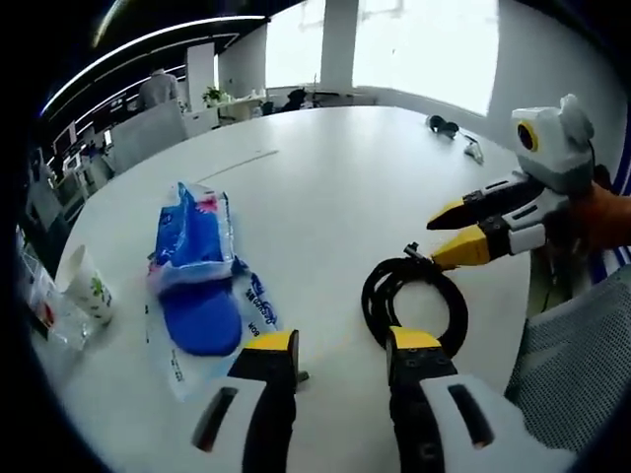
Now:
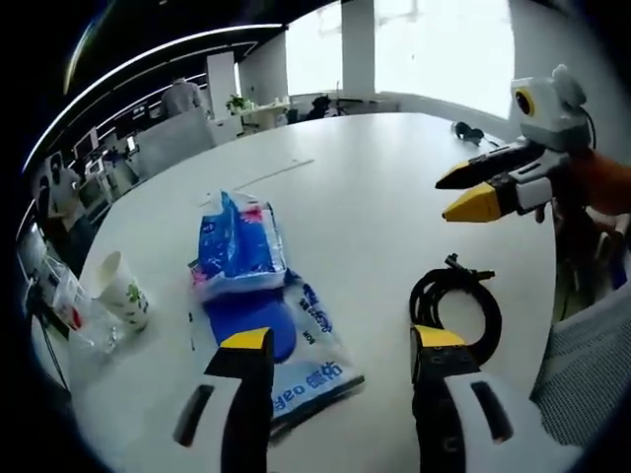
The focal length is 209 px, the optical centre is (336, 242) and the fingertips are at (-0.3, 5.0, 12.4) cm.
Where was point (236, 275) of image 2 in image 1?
[183, 264]
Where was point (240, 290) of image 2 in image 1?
[191, 280]
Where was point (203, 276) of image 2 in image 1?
[157, 267]
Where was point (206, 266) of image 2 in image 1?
[161, 257]
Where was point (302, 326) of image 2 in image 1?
[247, 318]
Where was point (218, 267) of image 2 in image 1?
[169, 258]
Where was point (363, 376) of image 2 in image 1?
[307, 373]
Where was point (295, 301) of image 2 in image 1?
[242, 291]
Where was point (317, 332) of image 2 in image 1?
[262, 324]
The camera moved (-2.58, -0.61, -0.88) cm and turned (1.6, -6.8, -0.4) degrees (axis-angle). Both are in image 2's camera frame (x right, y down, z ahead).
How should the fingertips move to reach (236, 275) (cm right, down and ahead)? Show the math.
Same point in image 1: (183, 264)
Lens distortion: too large to triangulate
Estimated depth: about 17.1 cm
Right of the camera: about -8.9 cm
Down from the camera: about 3.0 cm
Offset = (right, down, depth) - fingertips = (-8.9, 3.0, 17.1) - (-0.3, 5.0, 12.4) = (-8.6, -2.0, 4.7) cm
Between the fingers? no
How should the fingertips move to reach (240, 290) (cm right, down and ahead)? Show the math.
Same point in image 1: (191, 280)
Lens distortion: too large to triangulate
Estimated depth: about 17.6 cm
Right of the camera: about -8.9 cm
Down from the camera: about 4.5 cm
Offset = (right, down, depth) - fingertips = (-8.9, 4.5, 17.6) - (-0.3, 5.0, 12.4) = (-8.6, -0.5, 5.2) cm
Between the fingers? no
